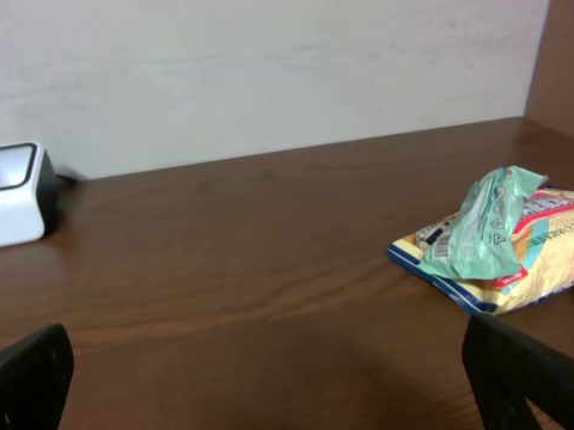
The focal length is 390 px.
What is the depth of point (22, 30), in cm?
46.9
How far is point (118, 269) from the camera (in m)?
0.391
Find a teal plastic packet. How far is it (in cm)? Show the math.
Pixel: (471, 252)
Opposite edges: (466, 278), (498, 168)
Apparent size = sqrt((498 - 466)^2 + (278 - 168)^2) = 115 px
Real size ≈ 9.3 cm
Distance = focal length * real size / apparent size = 390 * 9.3 / 115 = 31.5 cm
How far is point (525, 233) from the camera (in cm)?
29.1
